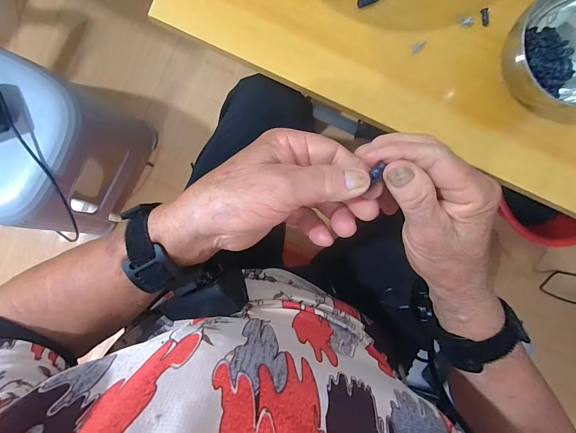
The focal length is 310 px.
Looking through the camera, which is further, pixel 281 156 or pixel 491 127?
pixel 491 127

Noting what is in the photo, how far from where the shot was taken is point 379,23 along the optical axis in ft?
1.06

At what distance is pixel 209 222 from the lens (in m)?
0.19

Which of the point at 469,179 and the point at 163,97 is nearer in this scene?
the point at 469,179

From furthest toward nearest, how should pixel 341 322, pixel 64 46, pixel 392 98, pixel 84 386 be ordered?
pixel 64 46 > pixel 392 98 > pixel 341 322 > pixel 84 386

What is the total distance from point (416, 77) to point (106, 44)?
2.421 feet

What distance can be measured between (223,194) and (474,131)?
298 mm

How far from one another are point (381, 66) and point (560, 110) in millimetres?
171

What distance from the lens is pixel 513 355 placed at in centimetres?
23.9

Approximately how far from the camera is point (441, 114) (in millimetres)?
338

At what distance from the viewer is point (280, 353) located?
205 mm

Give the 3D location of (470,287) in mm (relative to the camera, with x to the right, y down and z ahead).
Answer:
(121, 47, 217)

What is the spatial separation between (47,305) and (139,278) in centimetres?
7.3

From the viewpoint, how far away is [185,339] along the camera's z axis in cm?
19.1

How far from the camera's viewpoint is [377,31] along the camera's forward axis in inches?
12.75

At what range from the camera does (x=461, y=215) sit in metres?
0.20

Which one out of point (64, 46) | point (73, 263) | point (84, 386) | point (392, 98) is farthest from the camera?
point (64, 46)

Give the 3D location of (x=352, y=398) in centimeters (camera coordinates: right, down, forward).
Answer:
(3.8, 10.8, 19.1)

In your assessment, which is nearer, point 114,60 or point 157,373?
point 157,373

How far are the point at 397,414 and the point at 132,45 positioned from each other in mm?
871

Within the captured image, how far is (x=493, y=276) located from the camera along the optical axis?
832 millimetres

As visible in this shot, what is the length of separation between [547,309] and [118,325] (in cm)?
95.2

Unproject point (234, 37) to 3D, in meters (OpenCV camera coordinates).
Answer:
(-0.053, -0.175, 0.301)
